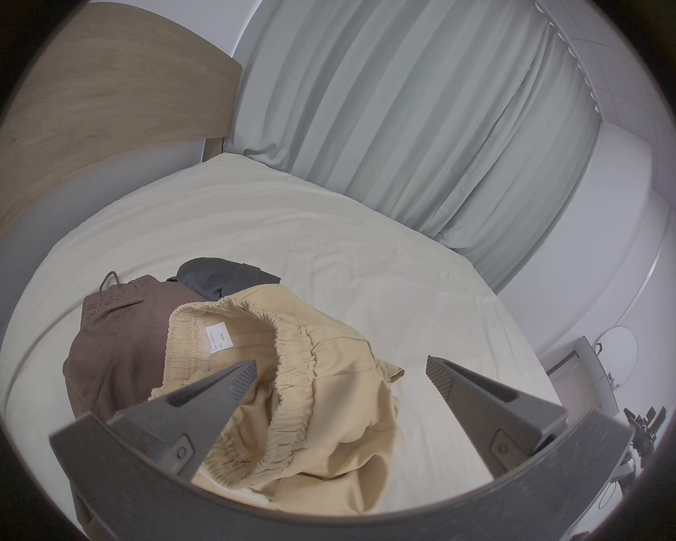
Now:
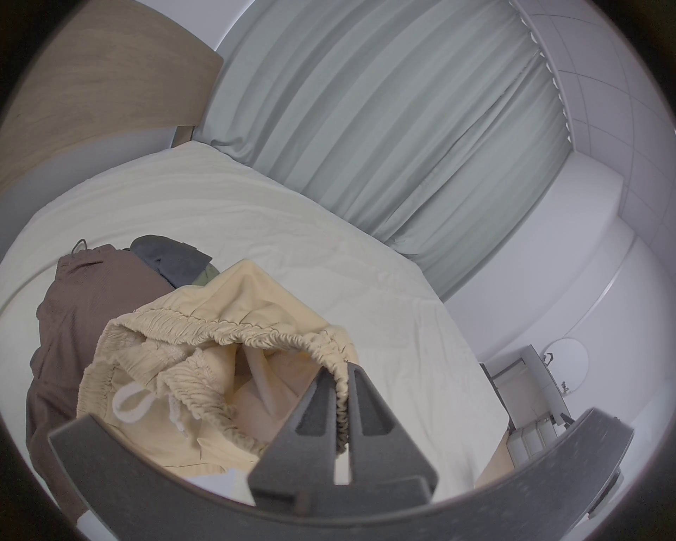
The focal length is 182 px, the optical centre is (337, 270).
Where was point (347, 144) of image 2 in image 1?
[386, 138]
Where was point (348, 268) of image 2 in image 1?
[413, 272]
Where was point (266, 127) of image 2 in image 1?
[299, 130]
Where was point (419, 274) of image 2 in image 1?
[471, 269]
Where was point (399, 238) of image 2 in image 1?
[448, 232]
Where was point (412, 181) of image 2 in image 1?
[456, 170]
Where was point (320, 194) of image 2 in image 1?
[363, 194]
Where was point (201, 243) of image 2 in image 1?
[262, 261]
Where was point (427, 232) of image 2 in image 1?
[476, 222]
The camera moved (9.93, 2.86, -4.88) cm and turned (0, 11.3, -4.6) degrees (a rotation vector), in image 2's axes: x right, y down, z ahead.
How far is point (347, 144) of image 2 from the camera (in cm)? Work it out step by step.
Match in image 1: (386, 138)
Lens distortion: too large to triangulate
Depth by eye ≈ 95.1 cm
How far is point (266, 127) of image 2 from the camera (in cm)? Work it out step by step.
Match in image 1: (299, 130)
Lens distortion: too large to triangulate
Depth by eye ≈ 81.0 cm
